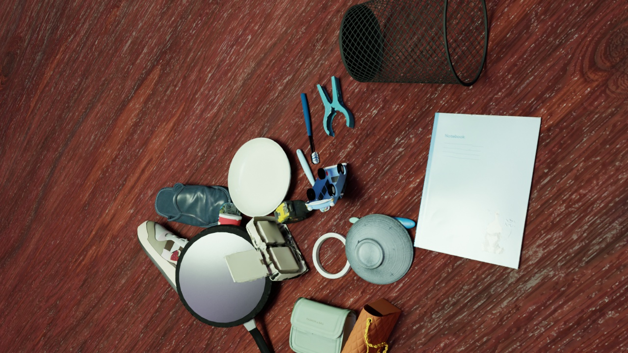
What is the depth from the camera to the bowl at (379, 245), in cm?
84.1
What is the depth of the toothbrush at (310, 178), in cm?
97.2
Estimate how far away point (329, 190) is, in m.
0.855
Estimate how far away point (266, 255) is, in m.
0.902
